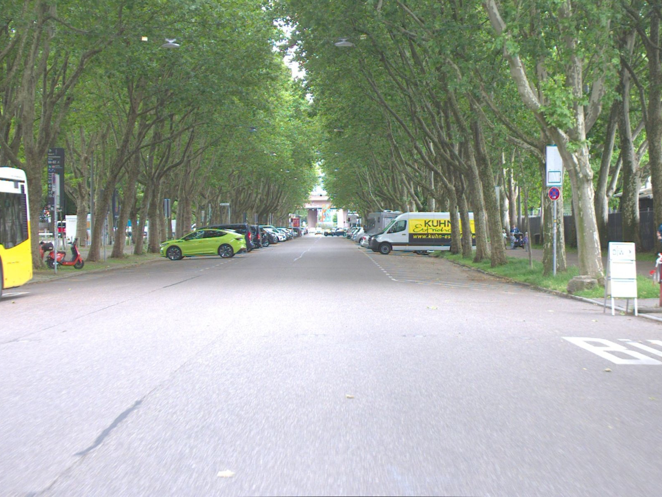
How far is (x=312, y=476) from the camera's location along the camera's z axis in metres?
8.63

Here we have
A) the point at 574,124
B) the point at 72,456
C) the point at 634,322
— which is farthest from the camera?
the point at 574,124

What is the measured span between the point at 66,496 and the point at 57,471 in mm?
844

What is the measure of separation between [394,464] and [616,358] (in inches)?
338

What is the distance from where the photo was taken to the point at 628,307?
28720 mm

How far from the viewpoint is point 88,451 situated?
9.62 metres

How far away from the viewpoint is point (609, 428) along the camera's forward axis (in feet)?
35.9

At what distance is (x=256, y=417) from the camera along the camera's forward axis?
37.1 feet

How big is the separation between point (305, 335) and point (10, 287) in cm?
1335

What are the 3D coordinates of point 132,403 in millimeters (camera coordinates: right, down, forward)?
(-1724, 1334, 12349)

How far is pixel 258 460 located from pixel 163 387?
4309 mm

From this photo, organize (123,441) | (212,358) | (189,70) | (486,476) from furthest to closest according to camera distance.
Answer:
1. (189,70)
2. (212,358)
3. (123,441)
4. (486,476)

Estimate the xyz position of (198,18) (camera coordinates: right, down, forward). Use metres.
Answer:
(-4.79, -8.26, 51.41)

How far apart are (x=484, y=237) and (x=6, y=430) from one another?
64810 millimetres

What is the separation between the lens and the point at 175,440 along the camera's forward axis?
10.1 meters

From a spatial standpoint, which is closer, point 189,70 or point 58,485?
point 58,485

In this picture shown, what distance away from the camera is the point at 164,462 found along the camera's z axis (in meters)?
9.16

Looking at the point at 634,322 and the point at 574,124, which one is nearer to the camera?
the point at 634,322

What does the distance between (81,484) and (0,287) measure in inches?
895

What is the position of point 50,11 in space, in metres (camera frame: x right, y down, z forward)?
(-10.33, -8.67, 52.37)

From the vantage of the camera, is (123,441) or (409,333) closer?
(123,441)

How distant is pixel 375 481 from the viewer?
8537 mm

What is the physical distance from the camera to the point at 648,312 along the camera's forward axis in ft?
86.6
